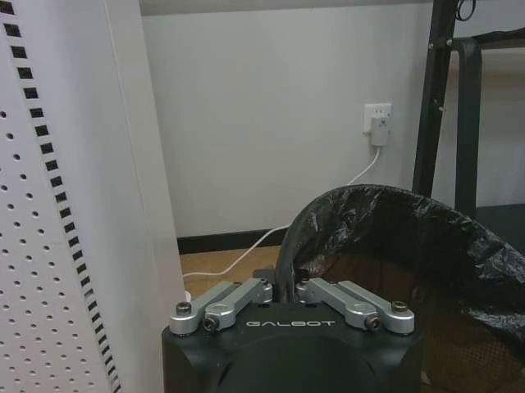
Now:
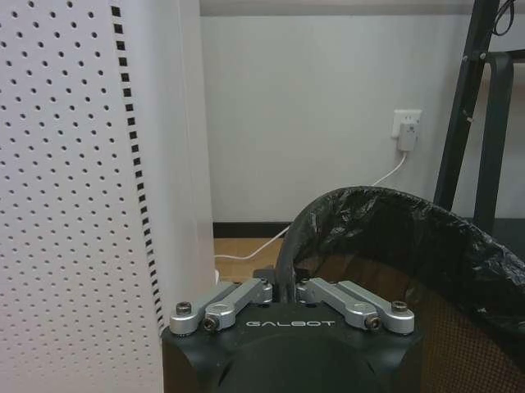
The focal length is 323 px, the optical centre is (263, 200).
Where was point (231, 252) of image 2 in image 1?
[205, 268]
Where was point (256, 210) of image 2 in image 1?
[229, 220]
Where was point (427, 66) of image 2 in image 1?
[393, 57]
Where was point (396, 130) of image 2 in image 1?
[368, 125]
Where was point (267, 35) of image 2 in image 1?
[224, 33]
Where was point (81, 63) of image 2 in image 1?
out of view
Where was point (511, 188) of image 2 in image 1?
[485, 176]
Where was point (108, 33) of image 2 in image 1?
out of view
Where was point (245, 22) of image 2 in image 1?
[200, 20]
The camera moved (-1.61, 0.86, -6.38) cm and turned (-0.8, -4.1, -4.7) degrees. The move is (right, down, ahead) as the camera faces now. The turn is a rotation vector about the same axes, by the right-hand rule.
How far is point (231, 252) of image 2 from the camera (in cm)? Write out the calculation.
Match in image 1: (205, 268)
Lens distortion: small
Corrected for the turn = (205, 268) rotated by (0.8, 4.1, 4.7) degrees = (224, 259)
Shift in x = 224 − 231 = -7 px, too small to triangulate
Depth ≈ 102.0 cm
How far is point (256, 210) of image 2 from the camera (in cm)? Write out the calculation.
Match in image 1: (229, 220)
Lens distortion: small
Corrected for the turn = (229, 220) rotated by (0.8, 4.1, 4.7) degrees = (251, 213)
Shift in x = 251 − 256 = -5 px, too small to triangulate
Depth ≈ 108.0 cm
